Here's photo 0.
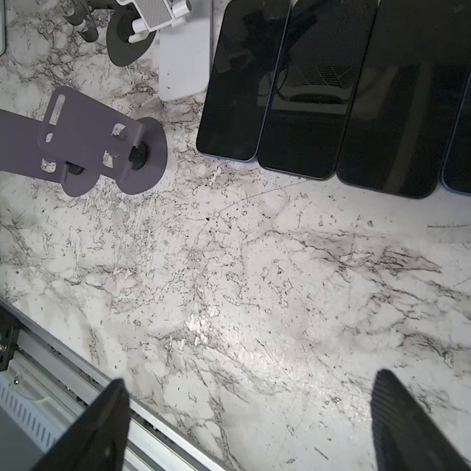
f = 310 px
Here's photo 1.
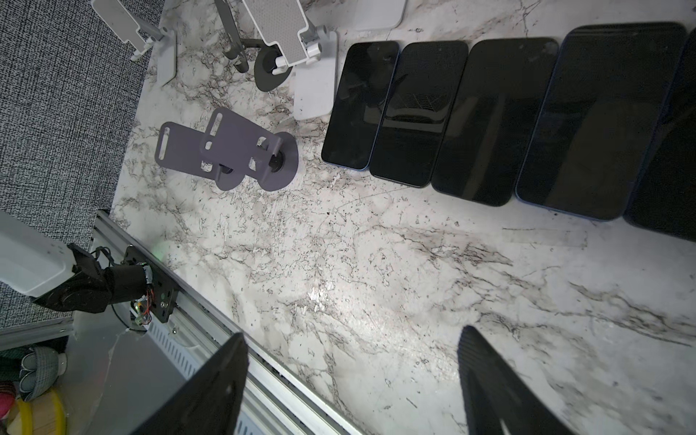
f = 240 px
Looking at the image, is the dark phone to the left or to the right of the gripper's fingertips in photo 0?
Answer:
right
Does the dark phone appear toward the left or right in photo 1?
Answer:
right
